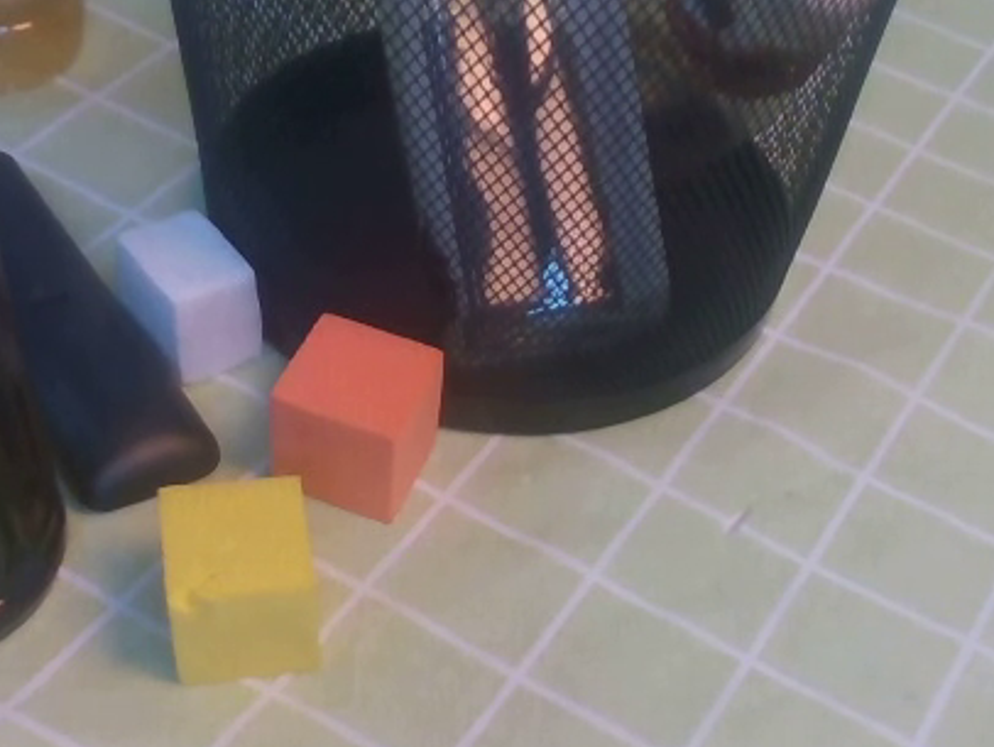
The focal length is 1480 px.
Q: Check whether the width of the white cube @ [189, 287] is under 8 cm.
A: Yes.
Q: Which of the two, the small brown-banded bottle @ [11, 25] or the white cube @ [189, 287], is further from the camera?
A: The small brown-banded bottle.
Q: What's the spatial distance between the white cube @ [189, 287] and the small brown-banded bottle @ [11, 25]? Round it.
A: Around 15 cm.
